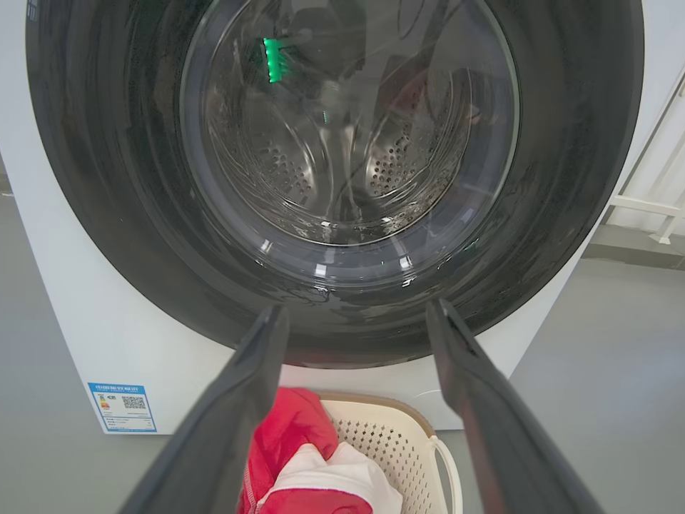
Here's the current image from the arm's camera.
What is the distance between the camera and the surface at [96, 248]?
31.3 centimeters.
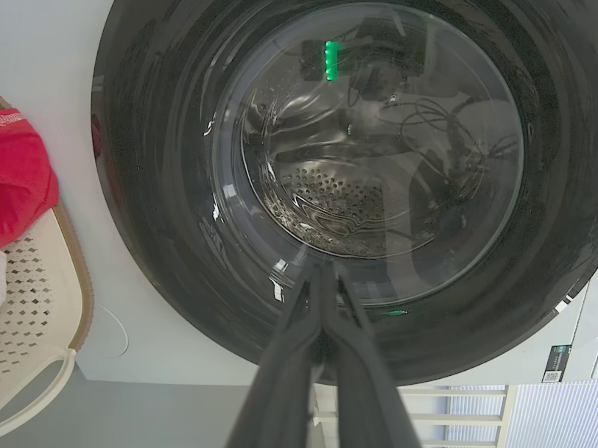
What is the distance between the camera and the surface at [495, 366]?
41.1 centimeters.
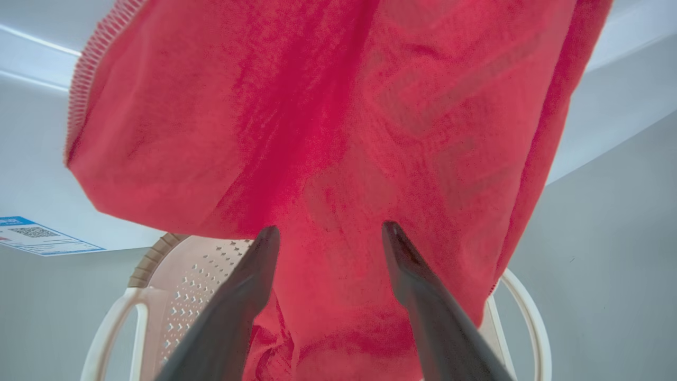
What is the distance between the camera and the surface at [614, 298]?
35.2 centimeters.
